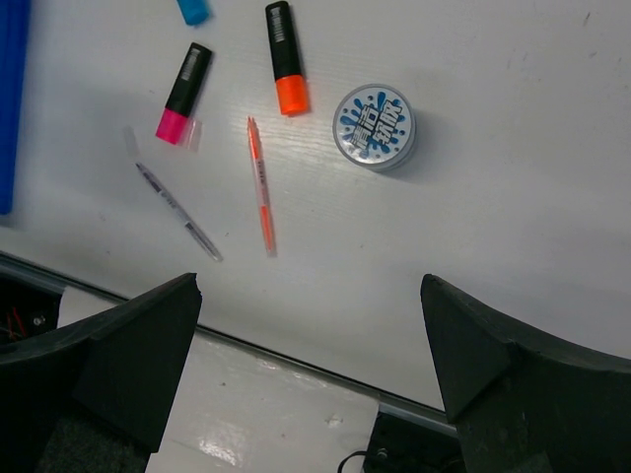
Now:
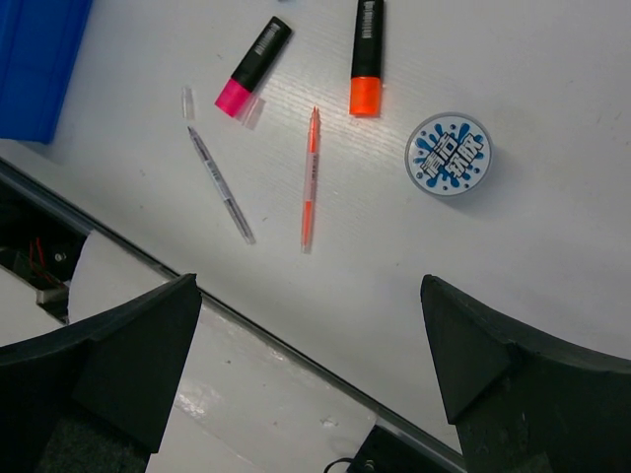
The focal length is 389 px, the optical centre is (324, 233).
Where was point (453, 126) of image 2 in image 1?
[370, 97]
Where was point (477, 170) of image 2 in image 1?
[402, 133]
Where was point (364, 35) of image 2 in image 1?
[277, 39]
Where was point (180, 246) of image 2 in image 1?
[153, 281]
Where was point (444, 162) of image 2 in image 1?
[370, 132]
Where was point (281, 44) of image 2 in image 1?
[205, 67]
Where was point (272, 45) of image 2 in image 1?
[197, 69]
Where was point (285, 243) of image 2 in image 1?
[251, 253]
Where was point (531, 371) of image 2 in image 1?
on the gripper
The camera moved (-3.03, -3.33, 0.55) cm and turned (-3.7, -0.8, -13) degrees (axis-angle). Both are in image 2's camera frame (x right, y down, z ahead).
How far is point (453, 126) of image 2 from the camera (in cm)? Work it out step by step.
Match in image 1: (370, 97)
Lens distortion: small
Without the rotation = (370, 97) rotated by (3.7, 0.8, 13) degrees = (410, 83)
Parallax in x = 410 - 453 = -43 px
Pixels from centre = 410 - 324 = 86 px
Depth = (focal length · move right - pixels from centre · move ahead) / parallax = (389 · (-3.03) - 86 · 0.55) / (-43) = (-1178.67 - 47.3) / (-43) = -1225.97 / (-43) = 28.5 cm
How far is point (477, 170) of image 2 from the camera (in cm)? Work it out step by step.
Match in image 1: (402, 133)
Lens distortion: small
Without the rotation = (402, 133) rotated by (3.7, 0.8, 13) degrees = (433, 127)
Parallax in x = 433 - 477 = -44 px
Pixels from centre = 433 - 324 = 109 px
Depth = (focal length · move right - pixels from centre · move ahead) / parallax = (389 · (-3.03) - 109 · 0.55) / (-44) = (-1178.67 - 59.95) / (-44) = -1238.62 / (-44) = 28.2 cm
